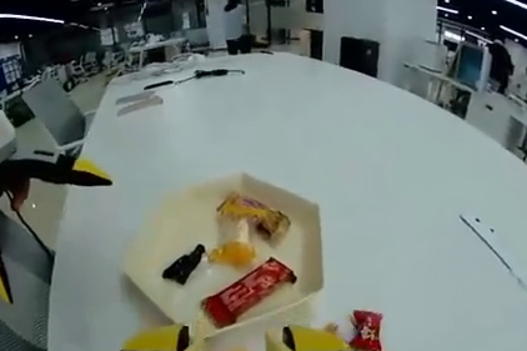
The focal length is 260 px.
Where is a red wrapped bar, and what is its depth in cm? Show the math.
Position in the image: (247, 291)
Edges: (210, 316), (287, 267)
Size in pixels = sqrt((287 - 210)**2 + (316 - 267)**2) = 91 px
Real size ~ 8.6 cm
Distance = focal length * real size / size in pixels = 260 * 8.6 / 91 = 24.6 cm
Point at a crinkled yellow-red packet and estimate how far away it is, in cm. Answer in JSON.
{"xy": [254, 214], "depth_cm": 29.5}
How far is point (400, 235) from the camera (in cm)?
29.4
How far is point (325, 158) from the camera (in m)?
0.440
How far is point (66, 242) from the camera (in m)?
0.315
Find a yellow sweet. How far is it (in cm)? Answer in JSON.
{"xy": [234, 254], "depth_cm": 26.9}
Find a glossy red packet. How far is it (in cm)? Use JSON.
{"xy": [365, 330], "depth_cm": 19.9}
